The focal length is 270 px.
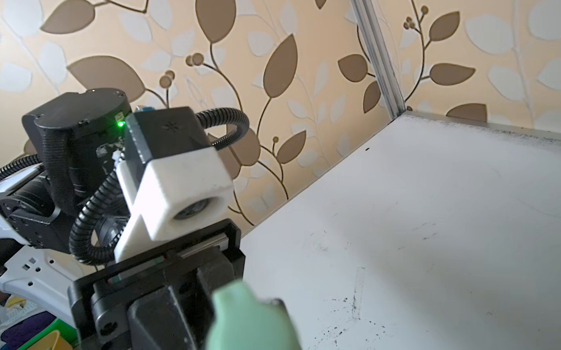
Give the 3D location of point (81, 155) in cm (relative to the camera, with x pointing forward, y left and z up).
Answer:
(15.8, 12.7, 1.2)

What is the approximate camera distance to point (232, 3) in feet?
1.986

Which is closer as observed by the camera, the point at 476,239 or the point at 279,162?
the point at 476,239

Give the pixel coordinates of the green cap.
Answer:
(251,346)

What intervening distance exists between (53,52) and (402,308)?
0.773m

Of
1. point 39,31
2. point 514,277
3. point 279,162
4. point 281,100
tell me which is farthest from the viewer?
point 279,162

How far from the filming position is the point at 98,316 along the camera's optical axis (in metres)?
0.122

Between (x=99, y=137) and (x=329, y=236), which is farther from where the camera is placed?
(x=329, y=236)

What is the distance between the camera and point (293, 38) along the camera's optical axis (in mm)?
686

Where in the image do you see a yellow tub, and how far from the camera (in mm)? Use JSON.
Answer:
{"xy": [59, 346], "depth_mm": 625}

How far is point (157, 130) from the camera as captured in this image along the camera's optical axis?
0.345 feet

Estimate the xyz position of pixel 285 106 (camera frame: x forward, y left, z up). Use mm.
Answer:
(732, -10, 176)

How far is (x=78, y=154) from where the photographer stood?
0.517 feet

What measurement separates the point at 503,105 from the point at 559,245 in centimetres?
30.6

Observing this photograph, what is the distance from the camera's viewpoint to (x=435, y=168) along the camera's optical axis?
0.586m

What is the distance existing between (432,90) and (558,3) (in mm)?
291

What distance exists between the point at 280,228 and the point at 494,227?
0.393 metres

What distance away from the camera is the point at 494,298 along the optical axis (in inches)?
14.83

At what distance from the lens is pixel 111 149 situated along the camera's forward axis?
16.3 cm
